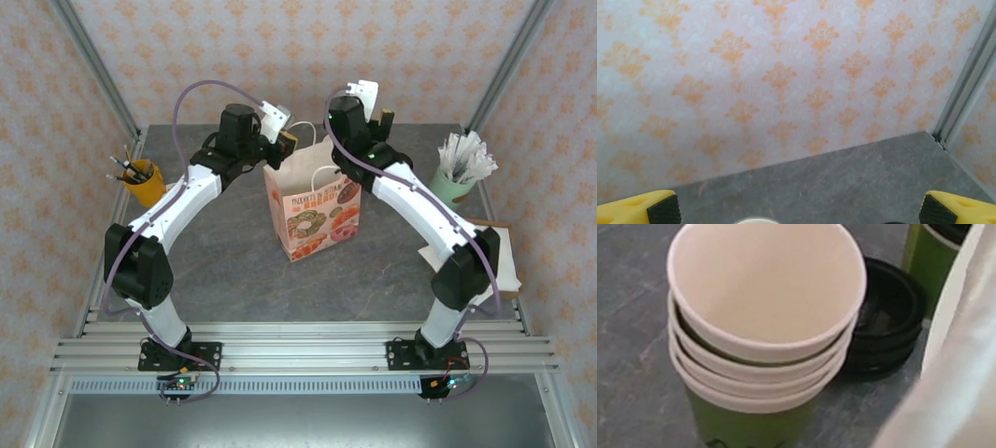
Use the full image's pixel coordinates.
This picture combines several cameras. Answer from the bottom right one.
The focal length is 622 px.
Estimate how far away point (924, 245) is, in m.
0.40
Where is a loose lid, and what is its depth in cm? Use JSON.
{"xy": [883, 317], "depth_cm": 42.6}
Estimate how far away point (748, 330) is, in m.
0.28
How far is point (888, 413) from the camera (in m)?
0.41
